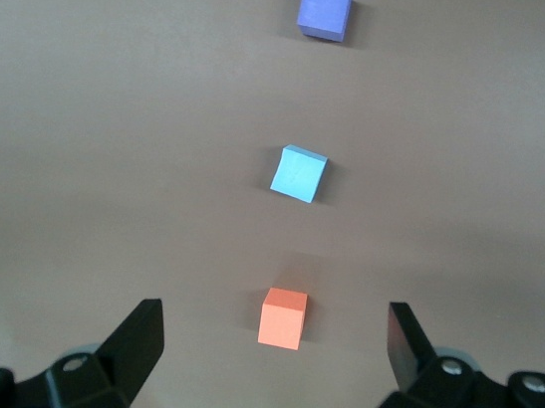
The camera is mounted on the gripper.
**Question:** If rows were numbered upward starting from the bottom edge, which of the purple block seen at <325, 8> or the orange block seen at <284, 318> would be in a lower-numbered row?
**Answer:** the orange block

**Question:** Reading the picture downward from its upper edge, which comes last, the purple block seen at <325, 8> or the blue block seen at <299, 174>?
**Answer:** the blue block

